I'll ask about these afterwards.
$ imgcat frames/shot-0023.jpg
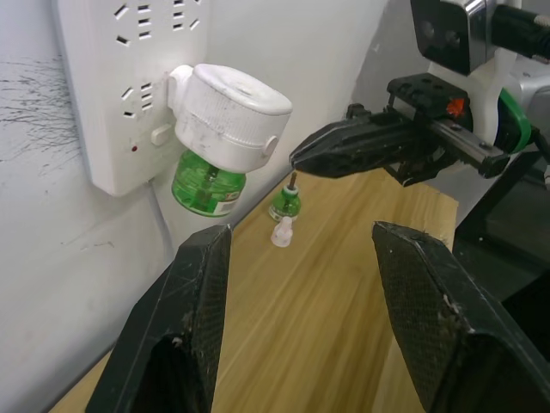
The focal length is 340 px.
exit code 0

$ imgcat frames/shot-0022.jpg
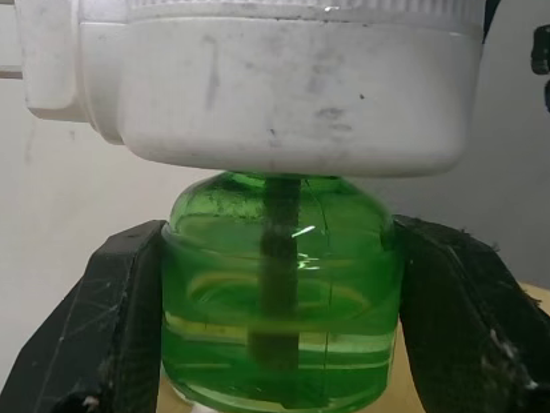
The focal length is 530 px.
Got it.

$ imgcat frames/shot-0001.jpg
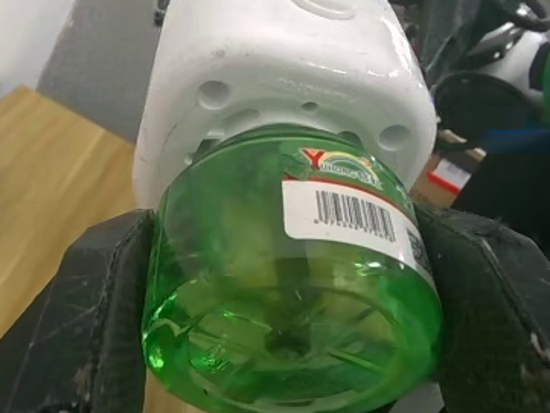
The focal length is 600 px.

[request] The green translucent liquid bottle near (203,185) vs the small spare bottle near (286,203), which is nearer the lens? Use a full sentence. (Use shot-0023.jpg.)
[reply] In the depth comparison of the green translucent liquid bottle near (203,185) and the small spare bottle near (286,203), the closer one is the green translucent liquid bottle.
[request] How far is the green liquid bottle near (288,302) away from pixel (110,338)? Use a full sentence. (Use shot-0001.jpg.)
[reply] Between the green liquid bottle near (288,302) and pixel (110,338), the distance is 2.2 centimetres.
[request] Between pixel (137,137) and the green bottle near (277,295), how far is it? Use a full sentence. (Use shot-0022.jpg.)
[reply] Pixel (137,137) lies at a distance from the green bottle near (277,295) of about 3.2 centimetres.
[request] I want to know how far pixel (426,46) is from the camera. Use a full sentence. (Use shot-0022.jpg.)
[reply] From the lens, pixel (426,46) is about 6.4 centimetres away.
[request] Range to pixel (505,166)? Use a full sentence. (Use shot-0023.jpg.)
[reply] From where the picture was taken, pixel (505,166) is about 16.8 centimetres away.
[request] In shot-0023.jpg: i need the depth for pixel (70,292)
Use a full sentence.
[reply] Pixel (70,292) appears at a camera distance of 24.4 centimetres.
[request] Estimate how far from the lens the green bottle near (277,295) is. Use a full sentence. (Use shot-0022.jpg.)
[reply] The distance between the camera and the green bottle near (277,295) comes out to 8.0 centimetres.
